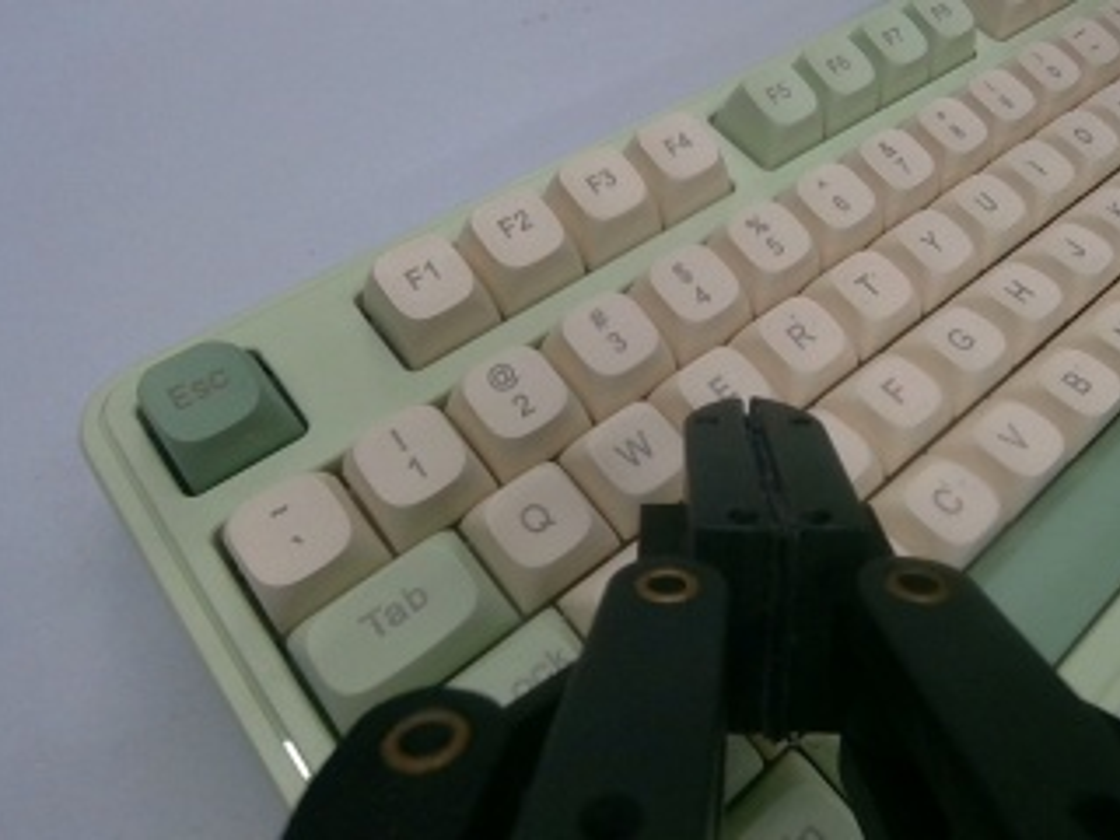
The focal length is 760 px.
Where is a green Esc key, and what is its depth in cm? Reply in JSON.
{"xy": [218, 411], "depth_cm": 11.2}
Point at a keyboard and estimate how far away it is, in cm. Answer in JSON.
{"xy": [1013, 232], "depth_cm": 15.6}
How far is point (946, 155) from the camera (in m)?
0.162
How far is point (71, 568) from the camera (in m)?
0.136
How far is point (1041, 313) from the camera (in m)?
0.143
